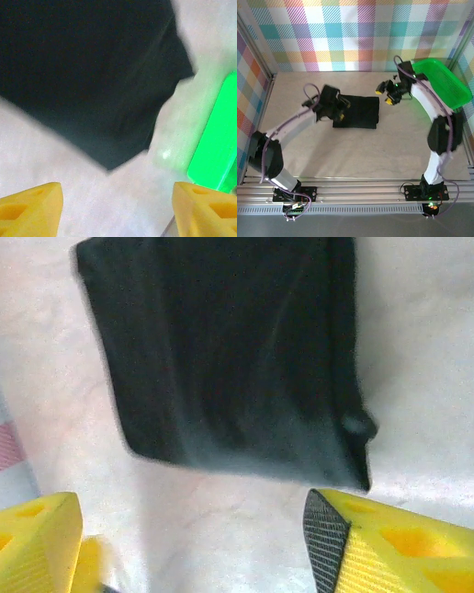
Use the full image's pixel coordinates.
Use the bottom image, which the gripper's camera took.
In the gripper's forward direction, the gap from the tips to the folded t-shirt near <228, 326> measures 0.16 m.
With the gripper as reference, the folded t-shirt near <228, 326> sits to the right.
